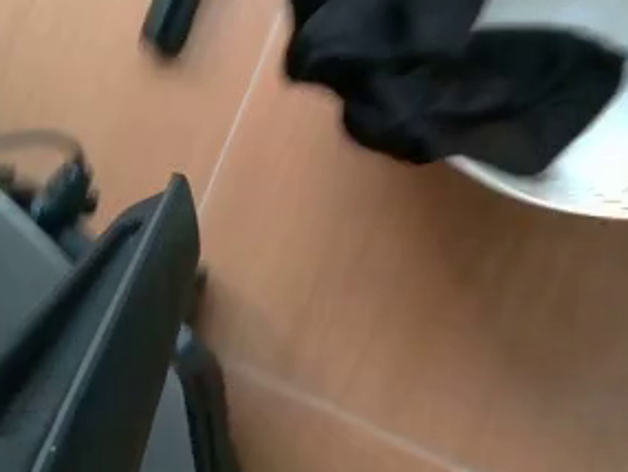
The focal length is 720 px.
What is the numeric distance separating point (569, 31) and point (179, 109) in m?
0.442

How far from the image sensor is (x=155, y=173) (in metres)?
0.859

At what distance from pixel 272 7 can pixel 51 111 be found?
29.0 centimetres

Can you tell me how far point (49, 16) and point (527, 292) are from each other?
0.644 m

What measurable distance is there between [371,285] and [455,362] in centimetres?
12.6

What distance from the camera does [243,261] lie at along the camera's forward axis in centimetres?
83.0

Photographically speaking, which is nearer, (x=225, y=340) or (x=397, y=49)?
(x=397, y=49)

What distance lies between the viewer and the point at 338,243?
0.808 m

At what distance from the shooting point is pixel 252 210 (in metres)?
0.831

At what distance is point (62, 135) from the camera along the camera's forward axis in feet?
2.896

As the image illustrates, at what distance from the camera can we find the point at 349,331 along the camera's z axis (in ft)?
2.621

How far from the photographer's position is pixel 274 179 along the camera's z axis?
0.825 metres

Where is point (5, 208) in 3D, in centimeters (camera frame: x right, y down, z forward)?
(-23.2, -2.1, 57.4)

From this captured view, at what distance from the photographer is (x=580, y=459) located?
73.8 cm

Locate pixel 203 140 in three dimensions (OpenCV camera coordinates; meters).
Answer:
(-0.123, -0.110, 0.843)

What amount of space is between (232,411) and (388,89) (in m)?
0.442

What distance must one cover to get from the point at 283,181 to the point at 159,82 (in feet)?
0.614

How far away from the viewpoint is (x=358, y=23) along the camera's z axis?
0.530m

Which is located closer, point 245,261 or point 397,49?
point 397,49

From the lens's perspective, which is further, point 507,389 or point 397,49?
point 507,389

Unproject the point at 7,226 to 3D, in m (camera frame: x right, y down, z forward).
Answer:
(-0.229, -0.008, 0.571)
